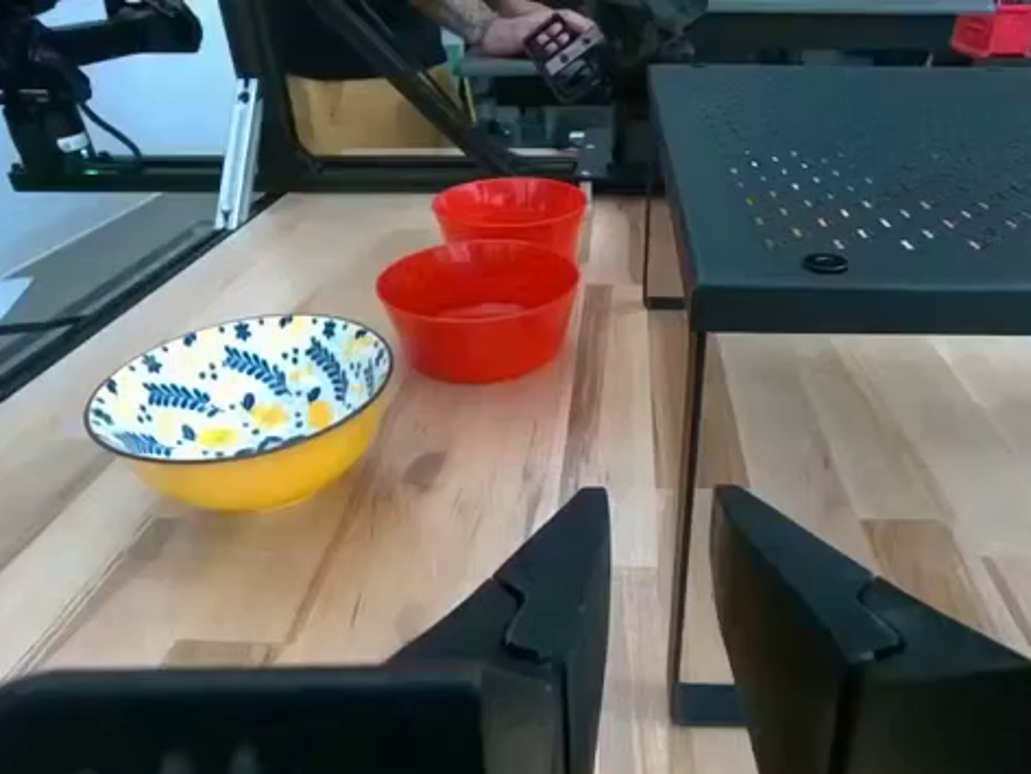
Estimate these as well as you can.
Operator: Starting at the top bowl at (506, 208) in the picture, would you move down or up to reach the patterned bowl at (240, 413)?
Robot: down
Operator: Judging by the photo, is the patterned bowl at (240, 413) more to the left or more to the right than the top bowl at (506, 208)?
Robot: left
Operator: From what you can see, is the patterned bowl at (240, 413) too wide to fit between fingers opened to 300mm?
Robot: no
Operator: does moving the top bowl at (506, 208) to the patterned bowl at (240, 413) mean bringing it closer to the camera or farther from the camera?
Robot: closer
